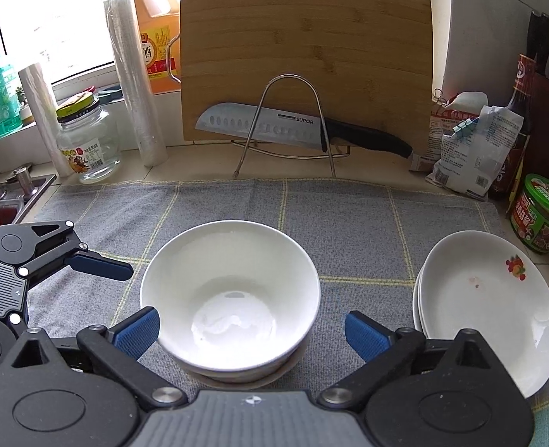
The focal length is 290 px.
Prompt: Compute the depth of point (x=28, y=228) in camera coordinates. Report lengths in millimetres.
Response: roughly 161 mm

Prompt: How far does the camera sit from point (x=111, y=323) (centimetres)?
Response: roughly 24.8 cm

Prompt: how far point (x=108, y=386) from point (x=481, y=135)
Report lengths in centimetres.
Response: roughly 46.9 cm

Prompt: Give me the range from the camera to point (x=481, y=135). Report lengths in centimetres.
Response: roughly 32.6 cm

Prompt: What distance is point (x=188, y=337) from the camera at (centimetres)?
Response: roughly 17.9 cm

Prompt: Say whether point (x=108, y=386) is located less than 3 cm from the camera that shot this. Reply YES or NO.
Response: NO

